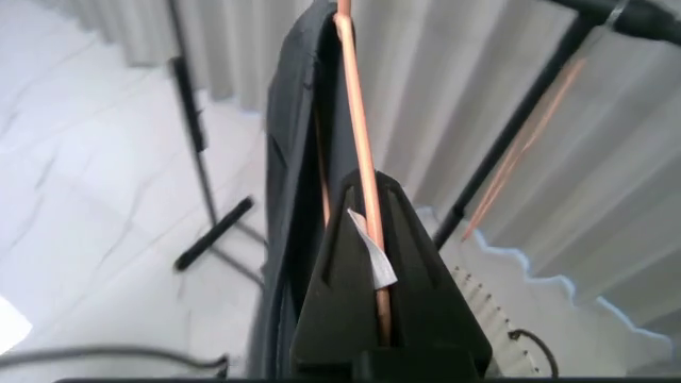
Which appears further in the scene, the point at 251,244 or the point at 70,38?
the point at 70,38

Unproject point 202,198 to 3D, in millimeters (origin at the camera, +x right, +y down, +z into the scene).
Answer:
(-566, 25, 1440)

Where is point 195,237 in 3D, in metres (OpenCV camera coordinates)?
(-0.549, 0.174, 1.322)

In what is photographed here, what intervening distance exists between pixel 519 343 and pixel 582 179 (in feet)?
2.09

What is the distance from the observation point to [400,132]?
4.469 ft

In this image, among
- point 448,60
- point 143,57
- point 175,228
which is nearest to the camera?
point 448,60

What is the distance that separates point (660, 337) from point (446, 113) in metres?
1.22

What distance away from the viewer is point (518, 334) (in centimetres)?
76.5

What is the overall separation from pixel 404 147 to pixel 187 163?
0.96 meters

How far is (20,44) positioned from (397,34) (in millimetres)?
2101

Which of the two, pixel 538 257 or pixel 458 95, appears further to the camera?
pixel 538 257

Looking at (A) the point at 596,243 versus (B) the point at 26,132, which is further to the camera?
(B) the point at 26,132

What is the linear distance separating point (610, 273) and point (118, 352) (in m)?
1.68

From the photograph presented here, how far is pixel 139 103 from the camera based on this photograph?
5.674 ft

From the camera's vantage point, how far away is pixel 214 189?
147.6 cm

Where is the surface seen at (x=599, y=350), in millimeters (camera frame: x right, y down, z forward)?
(989, 597, 1278)

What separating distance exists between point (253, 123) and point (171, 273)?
2.815 ft

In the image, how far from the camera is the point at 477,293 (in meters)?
0.86

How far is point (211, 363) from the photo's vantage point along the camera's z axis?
1060 mm

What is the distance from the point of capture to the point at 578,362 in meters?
1.24

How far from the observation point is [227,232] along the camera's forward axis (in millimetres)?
1352

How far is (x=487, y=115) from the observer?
3.686 ft

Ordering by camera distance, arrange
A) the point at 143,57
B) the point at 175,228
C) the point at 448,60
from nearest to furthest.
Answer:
the point at 448,60
the point at 175,228
the point at 143,57
